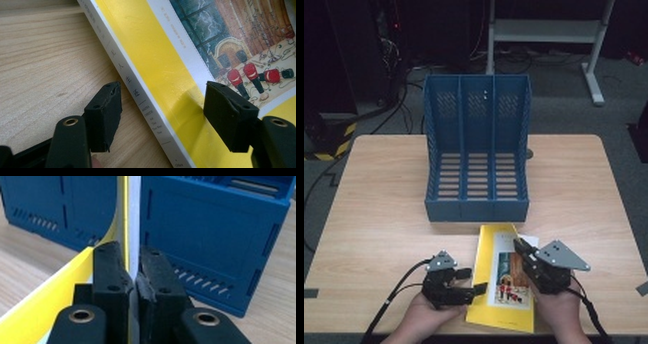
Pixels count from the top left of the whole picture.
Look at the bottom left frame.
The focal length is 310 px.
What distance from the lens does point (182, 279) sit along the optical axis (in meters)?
0.25

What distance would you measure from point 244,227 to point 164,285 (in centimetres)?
13.3

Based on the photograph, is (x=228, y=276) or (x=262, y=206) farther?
(x=228, y=276)

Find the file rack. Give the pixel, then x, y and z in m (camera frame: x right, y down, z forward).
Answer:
(197, 196), at (0.031, -0.041, 0.205)

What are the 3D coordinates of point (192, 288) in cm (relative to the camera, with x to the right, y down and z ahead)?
(3.4, 2.2, 25.1)

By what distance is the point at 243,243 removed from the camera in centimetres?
21.0

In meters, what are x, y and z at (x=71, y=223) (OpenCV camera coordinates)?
(-0.070, -0.034, 0.273)

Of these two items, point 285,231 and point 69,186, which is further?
point 285,231

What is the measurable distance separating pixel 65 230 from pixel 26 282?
6.2 centimetres

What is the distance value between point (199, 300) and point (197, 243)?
53mm

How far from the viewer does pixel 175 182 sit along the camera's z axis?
0.676 ft

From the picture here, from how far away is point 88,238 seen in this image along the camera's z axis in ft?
0.90

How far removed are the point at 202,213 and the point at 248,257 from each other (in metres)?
0.04

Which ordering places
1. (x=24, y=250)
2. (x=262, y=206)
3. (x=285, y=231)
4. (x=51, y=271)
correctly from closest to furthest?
1. (x=262, y=206)
2. (x=51, y=271)
3. (x=24, y=250)
4. (x=285, y=231)

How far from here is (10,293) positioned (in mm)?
239

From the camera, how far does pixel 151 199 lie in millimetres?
221

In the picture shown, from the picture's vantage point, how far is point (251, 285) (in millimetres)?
227

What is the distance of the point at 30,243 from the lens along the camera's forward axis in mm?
294
